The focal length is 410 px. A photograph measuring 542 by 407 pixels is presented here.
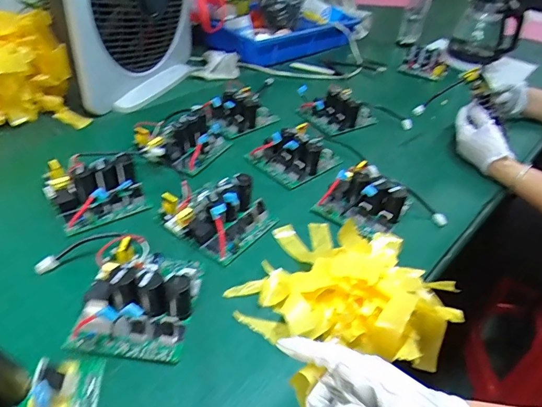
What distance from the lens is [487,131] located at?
0.756 meters

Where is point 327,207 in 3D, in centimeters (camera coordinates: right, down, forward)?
(8.7, 0.7, 63.7)

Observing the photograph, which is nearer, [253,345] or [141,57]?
[253,345]

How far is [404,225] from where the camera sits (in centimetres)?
64.5

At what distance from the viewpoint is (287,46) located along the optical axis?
1170 millimetres

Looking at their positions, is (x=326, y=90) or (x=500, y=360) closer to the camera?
(x=326, y=90)

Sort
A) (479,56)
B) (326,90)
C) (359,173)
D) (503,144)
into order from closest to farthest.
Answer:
(359,173), (503,144), (326,90), (479,56)

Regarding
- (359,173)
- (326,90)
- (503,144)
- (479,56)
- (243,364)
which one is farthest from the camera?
(479,56)

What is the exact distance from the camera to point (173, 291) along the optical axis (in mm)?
440

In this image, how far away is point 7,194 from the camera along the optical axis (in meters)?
0.747

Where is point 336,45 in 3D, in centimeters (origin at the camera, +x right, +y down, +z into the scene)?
(19.1, -46.0, 120.3)

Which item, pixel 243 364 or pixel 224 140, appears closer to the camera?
pixel 243 364

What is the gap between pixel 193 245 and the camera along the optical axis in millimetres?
563

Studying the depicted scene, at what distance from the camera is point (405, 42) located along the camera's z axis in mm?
1313

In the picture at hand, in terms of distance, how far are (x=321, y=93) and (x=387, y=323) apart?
21.95 inches

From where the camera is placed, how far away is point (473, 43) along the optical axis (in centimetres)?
139.3

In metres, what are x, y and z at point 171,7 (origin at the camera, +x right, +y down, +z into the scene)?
(-0.220, -0.435, 0.915)

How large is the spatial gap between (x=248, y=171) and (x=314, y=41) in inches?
24.82

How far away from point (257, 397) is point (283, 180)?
37.0cm

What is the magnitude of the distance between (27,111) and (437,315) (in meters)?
0.765

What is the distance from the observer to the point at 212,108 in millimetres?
818

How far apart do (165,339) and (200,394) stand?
0.216ft

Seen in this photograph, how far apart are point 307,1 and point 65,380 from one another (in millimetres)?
1354
